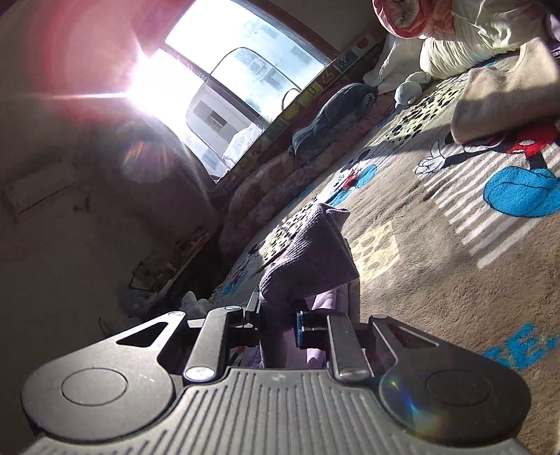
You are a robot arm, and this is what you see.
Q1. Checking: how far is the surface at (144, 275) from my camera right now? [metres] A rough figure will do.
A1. about 2.0 m

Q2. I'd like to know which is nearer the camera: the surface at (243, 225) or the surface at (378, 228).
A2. the surface at (378, 228)

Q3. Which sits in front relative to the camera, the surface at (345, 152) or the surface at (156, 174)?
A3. the surface at (345, 152)

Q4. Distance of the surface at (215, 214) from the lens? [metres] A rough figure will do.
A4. about 2.2 m

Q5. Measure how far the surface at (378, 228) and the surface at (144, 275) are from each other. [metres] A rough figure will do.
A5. about 2.1 m

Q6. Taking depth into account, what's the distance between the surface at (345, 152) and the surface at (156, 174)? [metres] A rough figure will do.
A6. about 1.6 m

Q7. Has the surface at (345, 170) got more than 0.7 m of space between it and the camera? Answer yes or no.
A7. yes

